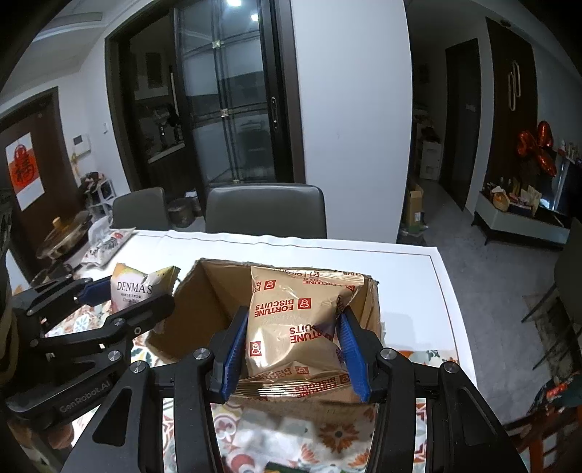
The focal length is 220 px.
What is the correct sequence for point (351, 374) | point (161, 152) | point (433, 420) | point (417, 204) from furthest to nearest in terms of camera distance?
point (161, 152) > point (417, 204) > point (351, 374) > point (433, 420)

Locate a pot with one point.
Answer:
(66, 237)

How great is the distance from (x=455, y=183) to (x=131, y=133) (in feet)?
11.842

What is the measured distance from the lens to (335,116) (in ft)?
3.322

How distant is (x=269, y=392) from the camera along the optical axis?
87 mm

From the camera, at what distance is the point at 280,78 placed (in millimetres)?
992

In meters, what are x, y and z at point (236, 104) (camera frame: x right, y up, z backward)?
(-0.361, 0.911, -1.148)

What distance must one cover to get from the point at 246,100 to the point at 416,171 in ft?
9.231

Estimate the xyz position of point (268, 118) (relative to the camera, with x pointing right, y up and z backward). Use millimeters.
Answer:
(-153, 791, -1167)

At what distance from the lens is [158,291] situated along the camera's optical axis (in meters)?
0.135

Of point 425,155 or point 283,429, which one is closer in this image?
point 283,429

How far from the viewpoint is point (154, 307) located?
122 millimetres

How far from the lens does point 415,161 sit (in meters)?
2.849

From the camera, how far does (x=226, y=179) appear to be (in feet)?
4.969

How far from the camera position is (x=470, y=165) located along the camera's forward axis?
1.824m

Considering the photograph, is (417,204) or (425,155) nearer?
(417,204)

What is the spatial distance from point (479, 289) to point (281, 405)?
5.452 ft

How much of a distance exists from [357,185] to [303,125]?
0.457 metres
